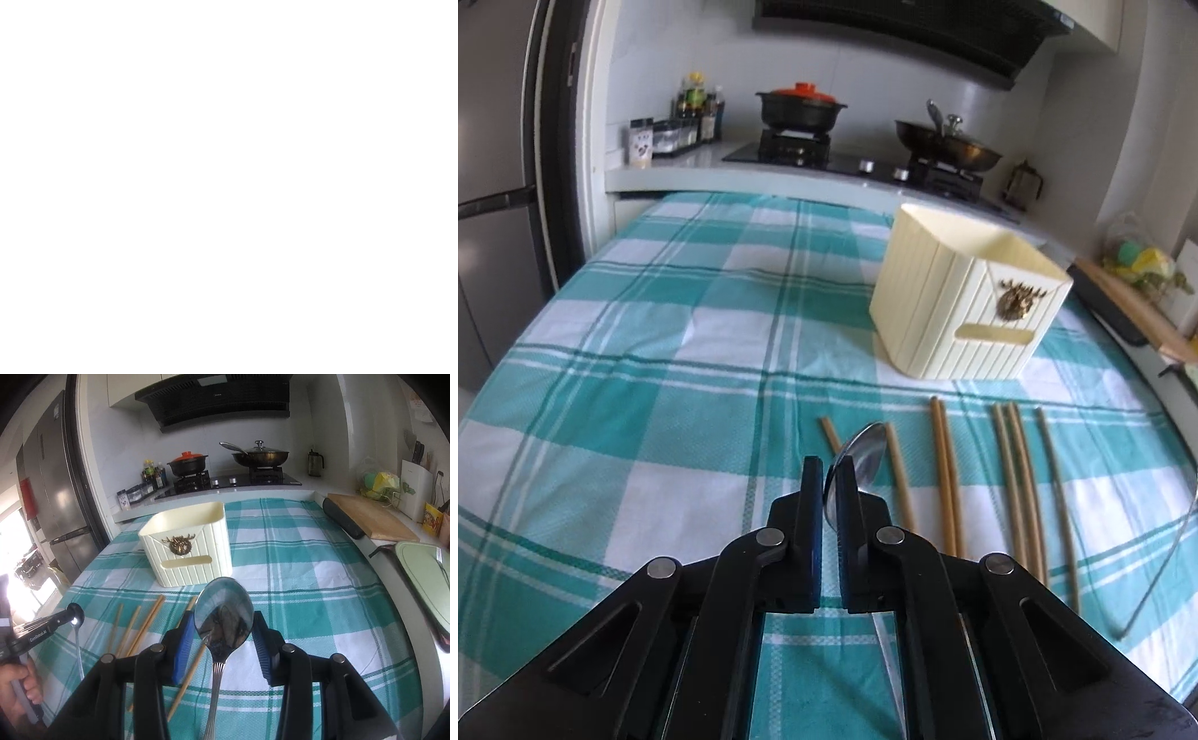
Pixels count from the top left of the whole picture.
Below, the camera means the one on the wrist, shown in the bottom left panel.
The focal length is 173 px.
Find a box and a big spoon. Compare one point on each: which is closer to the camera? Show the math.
Box: at (188, 546), depth: about 28.3 cm
Big spoon: at (224, 613), depth: about 10.9 cm
Compare the depths: 10.9 < 28.3
Answer: big spoon
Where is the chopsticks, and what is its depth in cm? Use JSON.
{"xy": [146, 621], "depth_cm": 27.2}
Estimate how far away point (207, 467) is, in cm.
110.2
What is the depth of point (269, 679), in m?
0.064
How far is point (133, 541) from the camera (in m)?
0.568
